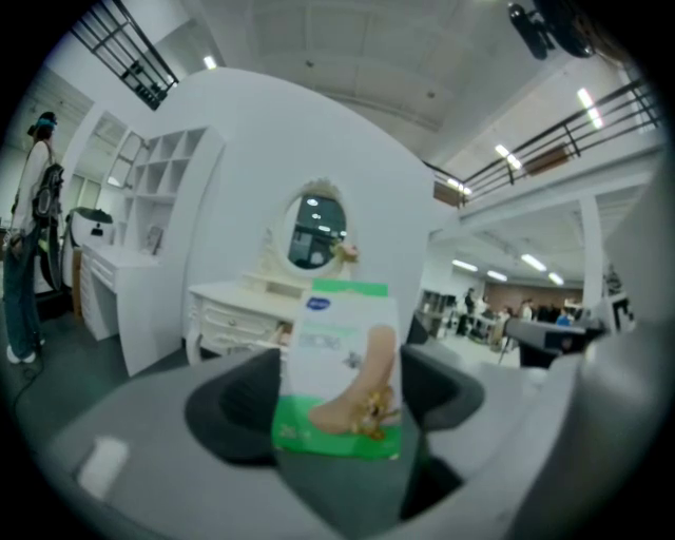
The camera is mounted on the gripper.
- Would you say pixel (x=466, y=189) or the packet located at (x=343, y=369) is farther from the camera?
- pixel (x=466, y=189)
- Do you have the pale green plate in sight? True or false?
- false
